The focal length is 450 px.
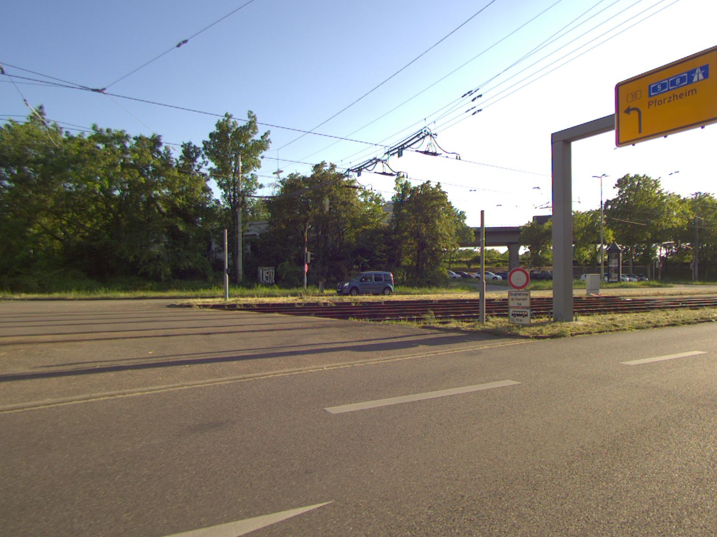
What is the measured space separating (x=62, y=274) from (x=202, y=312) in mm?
20970

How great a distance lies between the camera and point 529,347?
9.44m

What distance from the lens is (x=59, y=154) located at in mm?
34855

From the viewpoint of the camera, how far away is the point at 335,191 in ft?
131

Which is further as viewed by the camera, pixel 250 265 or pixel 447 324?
pixel 250 265

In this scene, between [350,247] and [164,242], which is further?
[350,247]

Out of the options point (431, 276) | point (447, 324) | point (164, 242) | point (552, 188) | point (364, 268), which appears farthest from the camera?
point (431, 276)

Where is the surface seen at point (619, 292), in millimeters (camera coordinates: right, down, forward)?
(19835, 1751, 33567)

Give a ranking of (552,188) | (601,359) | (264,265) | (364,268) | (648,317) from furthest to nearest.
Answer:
(364,268) > (264,265) > (648,317) > (552,188) > (601,359)

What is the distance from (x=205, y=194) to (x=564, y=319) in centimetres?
3172

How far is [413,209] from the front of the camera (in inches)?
1806

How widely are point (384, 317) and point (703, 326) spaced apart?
9.69 m

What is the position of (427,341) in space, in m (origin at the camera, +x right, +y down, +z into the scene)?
(1.59, 1.62, 10.28)

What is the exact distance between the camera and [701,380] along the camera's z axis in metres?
6.22

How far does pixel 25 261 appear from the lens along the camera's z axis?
30807mm

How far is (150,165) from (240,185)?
7.66 m

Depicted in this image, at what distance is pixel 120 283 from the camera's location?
3123 cm

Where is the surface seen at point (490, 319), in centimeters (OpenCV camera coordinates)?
(404, 150, 1361)

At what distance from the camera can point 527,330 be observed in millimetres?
11944

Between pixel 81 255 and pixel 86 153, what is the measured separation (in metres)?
11.9

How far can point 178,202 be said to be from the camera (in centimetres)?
3336

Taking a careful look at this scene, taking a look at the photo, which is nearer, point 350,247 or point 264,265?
point 264,265

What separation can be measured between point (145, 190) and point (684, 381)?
34.3 meters
